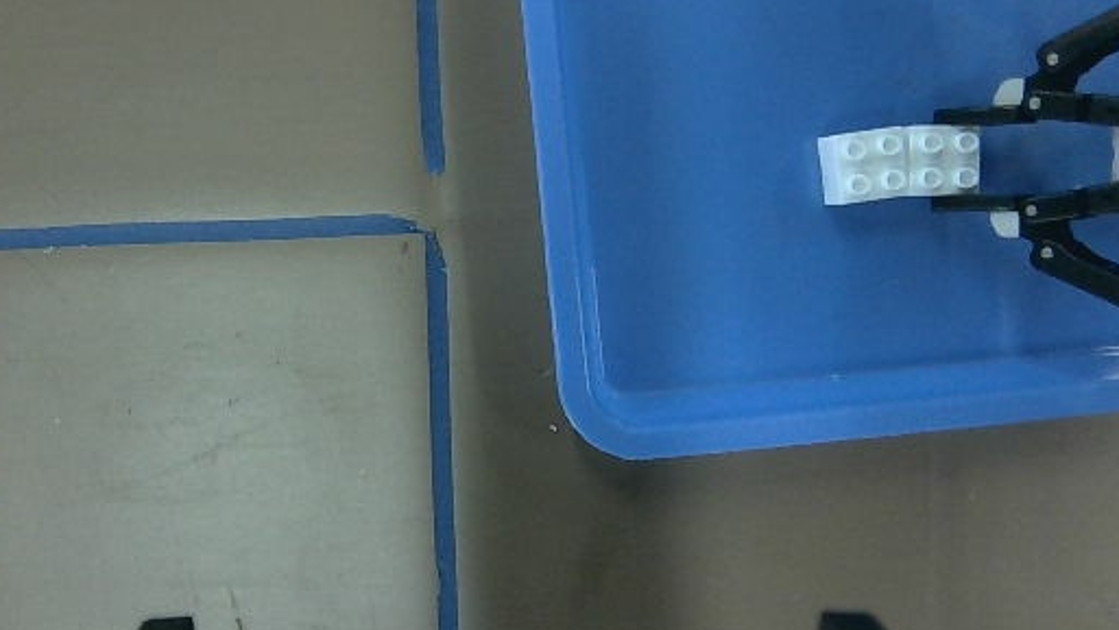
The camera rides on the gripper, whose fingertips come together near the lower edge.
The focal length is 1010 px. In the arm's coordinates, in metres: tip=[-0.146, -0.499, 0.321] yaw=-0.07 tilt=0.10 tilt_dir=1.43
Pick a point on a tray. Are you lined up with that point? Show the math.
Tray: at (740, 7)
Spot straight below the gripper: (460, 372)
Offset right in the image ~ 0.137 m
Offset up in the image ~ 0.172 m
Image right, in the arm's axes = (cos(yaw), sin(yaw)) = (cos(-0.07), sin(-0.07)) = (0.998, -0.070)
Image up, in the arm's axes = (-sin(yaw), cos(yaw)) = (0.070, 0.998)
Move = offset right * image right + offset up * image up = 0.137 * (0.998, -0.070) + 0.172 * (0.070, 0.998) = (0.149, 0.162) m
New position = tip + move = (-0.146, -0.499) + (0.149, 0.162) = (0.003, -0.337) m
Length of the move = sqrt(0.149**2 + 0.162**2) = 0.220 m
Lined up (within 0.02 m)? 0.220 >= 0.02, so no
